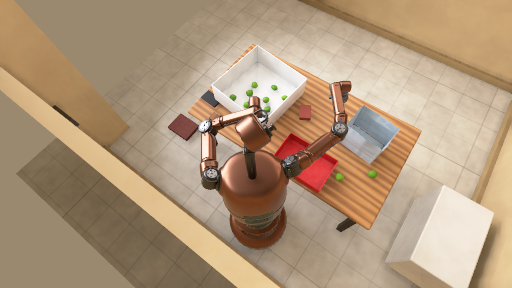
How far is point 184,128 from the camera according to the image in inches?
120.38

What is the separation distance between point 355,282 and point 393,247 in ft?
1.508

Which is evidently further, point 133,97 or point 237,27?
point 237,27

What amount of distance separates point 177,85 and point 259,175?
7.466ft

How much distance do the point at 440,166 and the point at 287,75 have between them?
1872 mm

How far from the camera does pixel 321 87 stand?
7.942ft

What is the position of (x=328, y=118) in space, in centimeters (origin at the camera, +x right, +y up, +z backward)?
(60.1, 21.1, -228.4)

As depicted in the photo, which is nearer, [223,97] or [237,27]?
[223,97]

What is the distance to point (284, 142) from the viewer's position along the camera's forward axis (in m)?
2.123

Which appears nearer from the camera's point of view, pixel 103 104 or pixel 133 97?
pixel 103 104

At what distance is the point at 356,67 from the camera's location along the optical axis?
341.1cm

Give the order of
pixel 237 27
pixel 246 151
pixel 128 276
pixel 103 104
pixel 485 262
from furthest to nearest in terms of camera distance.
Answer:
pixel 237 27, pixel 103 104, pixel 128 276, pixel 485 262, pixel 246 151

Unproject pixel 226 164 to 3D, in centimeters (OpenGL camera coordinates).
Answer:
(-17.0, -11.8, -158.8)

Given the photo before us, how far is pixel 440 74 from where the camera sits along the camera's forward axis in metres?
3.324

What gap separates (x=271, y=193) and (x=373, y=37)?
3.070 m

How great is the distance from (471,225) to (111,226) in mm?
3097

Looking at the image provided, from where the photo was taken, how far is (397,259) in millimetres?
2214

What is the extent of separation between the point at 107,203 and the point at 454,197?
312.9cm

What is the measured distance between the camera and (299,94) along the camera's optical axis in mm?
2327

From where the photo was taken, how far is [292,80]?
2.373m

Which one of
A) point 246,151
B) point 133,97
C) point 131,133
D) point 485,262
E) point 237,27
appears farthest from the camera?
point 237,27

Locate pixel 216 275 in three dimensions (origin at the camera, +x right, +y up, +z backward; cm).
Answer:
(-35.2, -117.2, -245.5)

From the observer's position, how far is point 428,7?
3.048m
